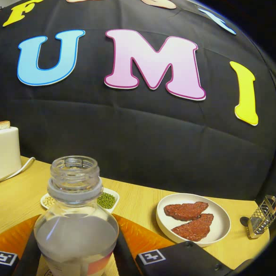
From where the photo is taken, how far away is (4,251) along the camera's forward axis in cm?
4.1

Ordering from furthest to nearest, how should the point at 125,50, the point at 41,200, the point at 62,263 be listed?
the point at 125,50, the point at 41,200, the point at 62,263

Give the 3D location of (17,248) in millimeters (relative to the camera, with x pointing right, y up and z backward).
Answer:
(-67, -80, -49)

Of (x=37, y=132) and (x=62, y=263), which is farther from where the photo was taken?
(x=37, y=132)

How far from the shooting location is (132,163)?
1.701 ft

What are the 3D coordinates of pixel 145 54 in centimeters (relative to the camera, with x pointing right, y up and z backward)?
(5.7, 33.3, -48.0)

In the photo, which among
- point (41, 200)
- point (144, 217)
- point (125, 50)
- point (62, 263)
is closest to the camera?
point (62, 263)

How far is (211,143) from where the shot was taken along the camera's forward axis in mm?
509

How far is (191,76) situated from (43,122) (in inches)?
23.09

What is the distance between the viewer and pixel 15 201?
0.233 metres

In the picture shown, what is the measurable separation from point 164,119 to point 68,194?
1.504ft

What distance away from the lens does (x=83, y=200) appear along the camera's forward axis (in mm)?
79

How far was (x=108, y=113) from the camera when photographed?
502 mm

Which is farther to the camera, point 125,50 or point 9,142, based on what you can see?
point 125,50

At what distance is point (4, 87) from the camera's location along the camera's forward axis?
490mm

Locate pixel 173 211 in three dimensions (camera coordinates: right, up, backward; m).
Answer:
(0.096, -0.183, -0.316)

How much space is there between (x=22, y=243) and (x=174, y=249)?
0.102m

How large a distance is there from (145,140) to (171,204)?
245mm

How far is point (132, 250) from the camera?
7.6 centimetres

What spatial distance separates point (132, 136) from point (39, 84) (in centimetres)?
42.5

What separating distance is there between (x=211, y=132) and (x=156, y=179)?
0.898 feet

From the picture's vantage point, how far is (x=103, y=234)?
85mm

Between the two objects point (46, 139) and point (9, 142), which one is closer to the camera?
point (9, 142)
